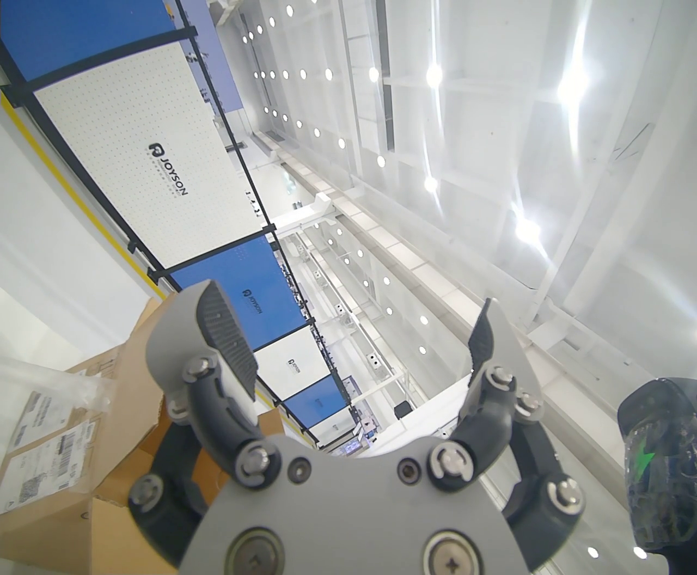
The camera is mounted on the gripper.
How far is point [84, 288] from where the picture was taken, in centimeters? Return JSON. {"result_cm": 144.2}
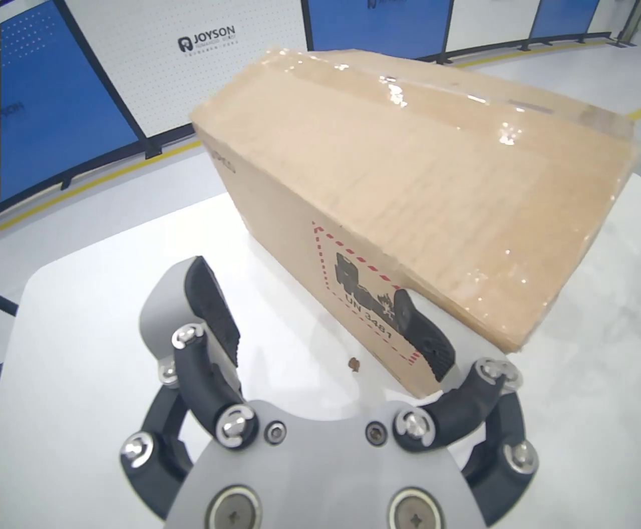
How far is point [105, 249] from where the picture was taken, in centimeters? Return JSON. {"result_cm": 37.0}
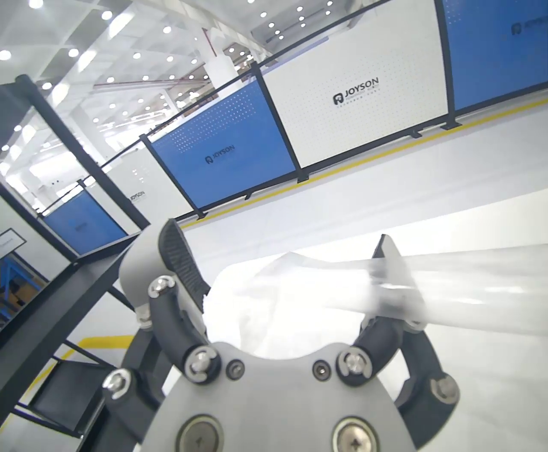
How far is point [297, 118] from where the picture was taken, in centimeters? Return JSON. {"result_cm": 199.8}
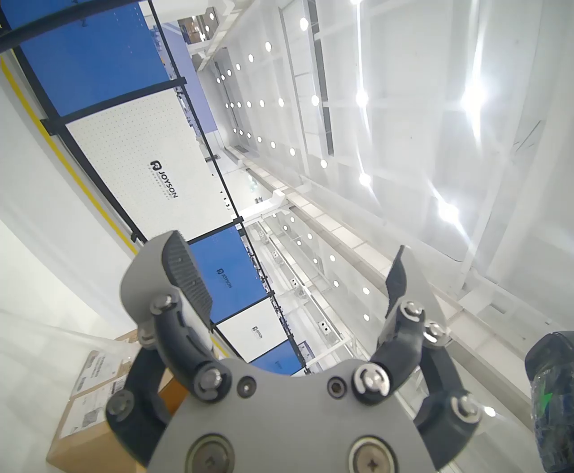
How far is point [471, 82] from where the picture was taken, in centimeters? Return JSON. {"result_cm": 443.8}
